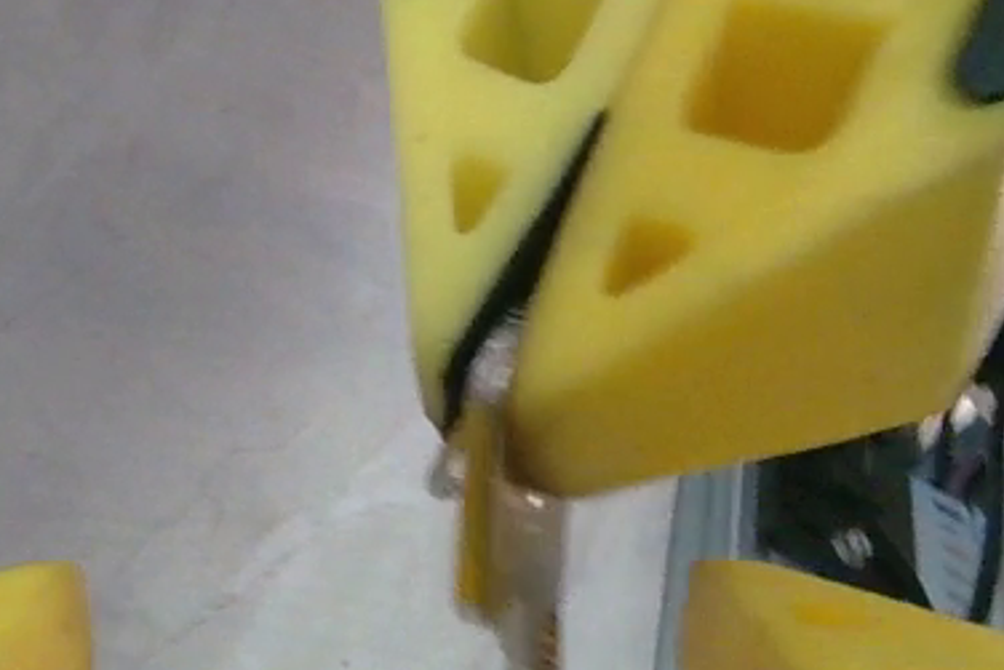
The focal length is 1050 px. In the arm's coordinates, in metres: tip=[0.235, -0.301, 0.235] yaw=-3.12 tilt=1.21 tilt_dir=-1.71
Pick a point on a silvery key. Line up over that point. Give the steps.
Silvery key: pixel (524, 620)
Spot straight below the gripper: (383, 619)
Offset right in the image: about 0.006 m
Offset up in the image: about -0.004 m
Image right, in the arm's axes = (cos(yaw), sin(yaw)) = (cos(-3.12), sin(-3.12)) = (-1.000, -0.022)
Image up, in the arm's axes = (-sin(yaw), cos(yaw)) = (0.022, -1.000)
Move = offset right * image right + offset up * image up = 0.006 * (-1.000, -0.022) + (-0.004) * (0.022, -1.000) = (-0.006, 0.004) m
New position = tip + move = (0.235, -0.301) + (-0.006, 0.004) = (0.229, -0.297) m
Distance to move = sqrt((-0.006)^2 + 0.004^2) = 0.007 m
Lined up already (within 0.02 m)? 0.007 < 0.02, so yes
